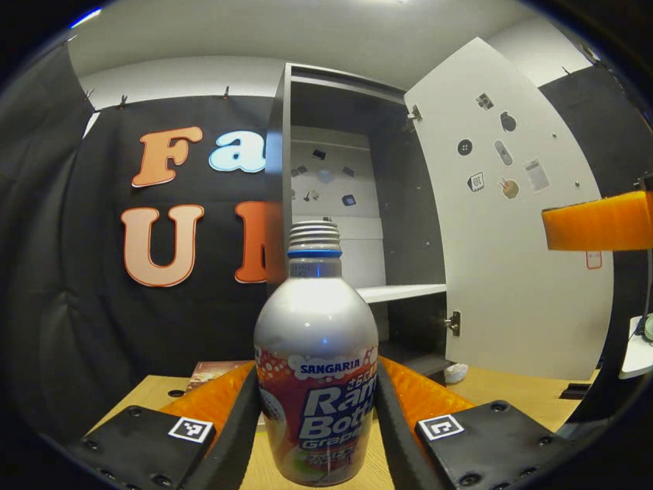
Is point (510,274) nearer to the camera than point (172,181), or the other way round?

Point (510,274) is closest.

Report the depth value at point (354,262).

I'd say 74.2 centimetres.

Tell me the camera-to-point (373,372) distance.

The camera is 10.3 centimetres from point (373,372).

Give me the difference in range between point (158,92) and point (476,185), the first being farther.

The gap is 38.6 centimetres.

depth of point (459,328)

45.2 centimetres.

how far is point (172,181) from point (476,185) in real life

Best guess: 95.4 centimetres.

